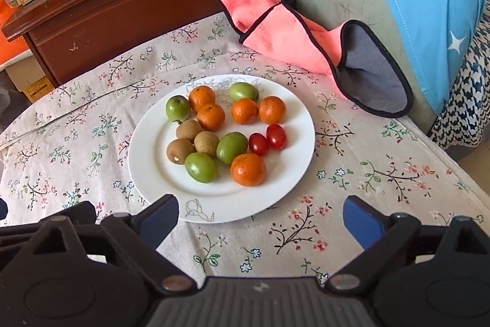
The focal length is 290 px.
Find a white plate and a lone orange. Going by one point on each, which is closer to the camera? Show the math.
White plate: pixel (295, 157), depth: about 28.0 cm
Lone orange: pixel (248, 169), depth: about 25.3 cm
Depths: 25.3 < 28.0
Closer: lone orange
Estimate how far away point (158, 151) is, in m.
0.305
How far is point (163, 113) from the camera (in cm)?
34.0
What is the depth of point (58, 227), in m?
0.069
